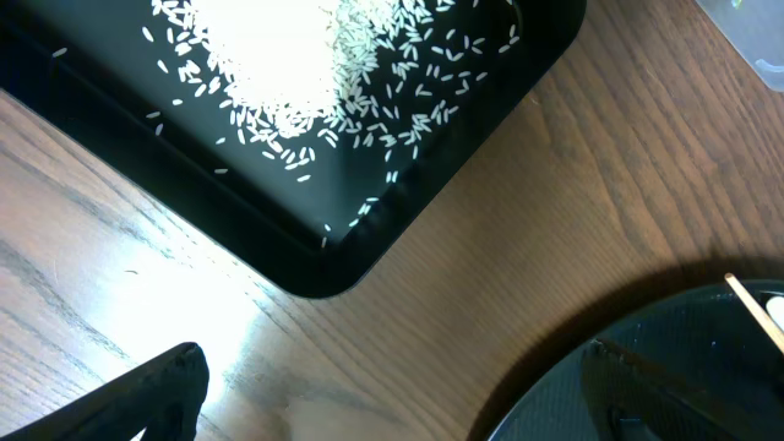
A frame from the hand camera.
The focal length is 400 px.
* **closest to fingertips between the wooden chopstick and the shallow black tray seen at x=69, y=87:** the shallow black tray
